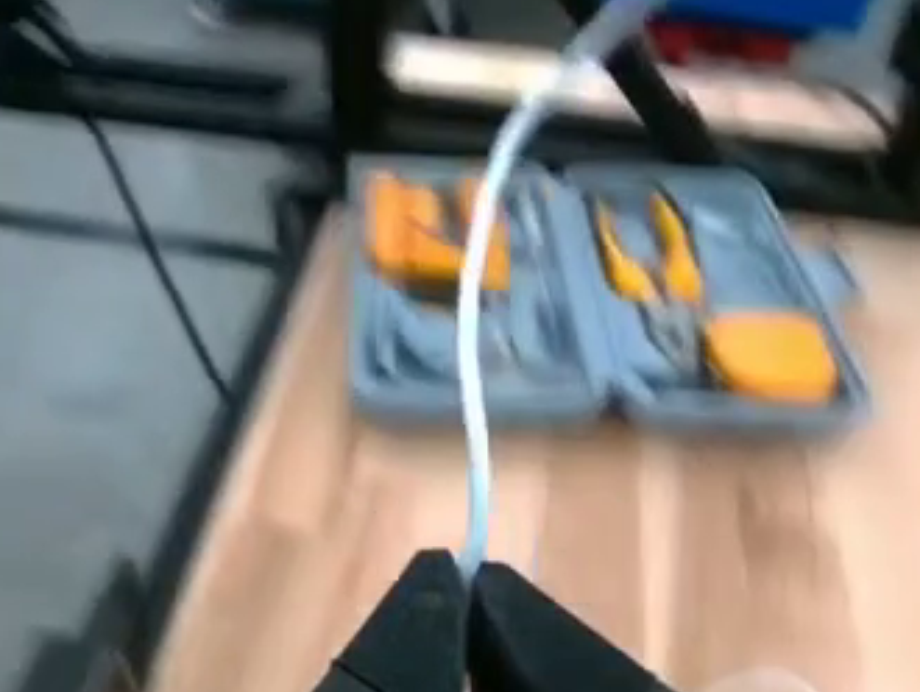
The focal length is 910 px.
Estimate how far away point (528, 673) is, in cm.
7.6
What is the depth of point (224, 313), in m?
1.607
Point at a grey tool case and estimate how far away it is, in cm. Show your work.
Pixel: (578, 355)
Edge pixels: (503, 293), (841, 304)
Apparent span = √((841 - 503)² + (304 - 293)²) = 338 px
True span ≈ 17.5 cm
Depth = focal length · true span / apparent span = 910 · 17.5 / 338 = 47.1 cm
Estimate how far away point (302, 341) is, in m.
0.469
